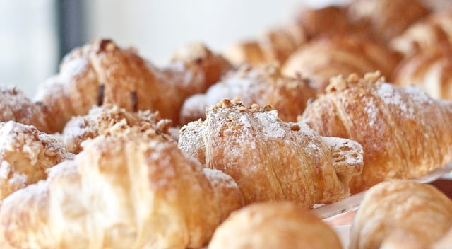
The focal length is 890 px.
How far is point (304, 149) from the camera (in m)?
0.571
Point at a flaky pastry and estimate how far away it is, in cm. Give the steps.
Pixel: (272, 154)
Edge pixels: (181, 129), (358, 174)
Apparent span = √((358 − 181)² + (174 − 129)²) = 183 px
Physical span ≈ 11.5 cm
Depth = focal length × physical span ÷ apparent span = 890 × 11.5 ÷ 183 = 55.9 cm
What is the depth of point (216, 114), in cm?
57.2
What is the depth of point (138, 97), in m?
0.710
